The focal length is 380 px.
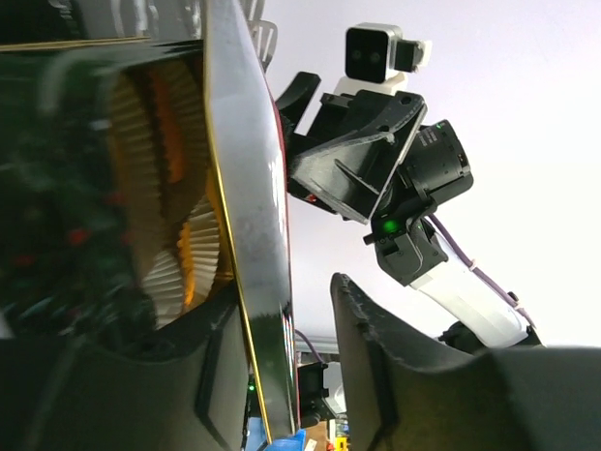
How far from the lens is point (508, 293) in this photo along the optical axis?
1.632 feet

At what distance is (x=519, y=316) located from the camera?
46.6cm

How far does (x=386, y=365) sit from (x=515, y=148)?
2.330ft

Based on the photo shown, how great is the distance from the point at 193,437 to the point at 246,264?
5.0cm

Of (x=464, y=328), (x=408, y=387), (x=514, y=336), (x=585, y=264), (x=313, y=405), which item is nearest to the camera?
(x=408, y=387)

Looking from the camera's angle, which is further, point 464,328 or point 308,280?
point 308,280

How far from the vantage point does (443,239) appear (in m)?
0.425

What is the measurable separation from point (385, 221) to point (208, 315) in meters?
0.316

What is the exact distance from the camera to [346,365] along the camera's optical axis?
4.62 inches

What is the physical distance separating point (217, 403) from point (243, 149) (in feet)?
0.191

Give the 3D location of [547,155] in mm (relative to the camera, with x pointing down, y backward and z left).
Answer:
(-124, -662, -436)

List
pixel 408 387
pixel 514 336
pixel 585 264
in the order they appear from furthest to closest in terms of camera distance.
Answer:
pixel 585 264 → pixel 514 336 → pixel 408 387

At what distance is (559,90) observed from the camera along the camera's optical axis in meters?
0.605

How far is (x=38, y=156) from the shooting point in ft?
0.259

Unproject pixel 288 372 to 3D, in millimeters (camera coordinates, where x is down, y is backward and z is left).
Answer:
(50, -128, 4)

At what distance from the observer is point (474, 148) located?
0.661 metres

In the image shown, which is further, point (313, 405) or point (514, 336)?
point (313, 405)

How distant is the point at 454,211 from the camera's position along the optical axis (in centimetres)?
73.7

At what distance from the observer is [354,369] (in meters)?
0.105

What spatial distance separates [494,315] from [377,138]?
0.317 metres

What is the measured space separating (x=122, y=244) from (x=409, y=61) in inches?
11.54

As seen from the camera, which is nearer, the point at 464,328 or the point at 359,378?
the point at 359,378

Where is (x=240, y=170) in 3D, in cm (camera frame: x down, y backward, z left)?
(-1.4, -9.6, 1.5)
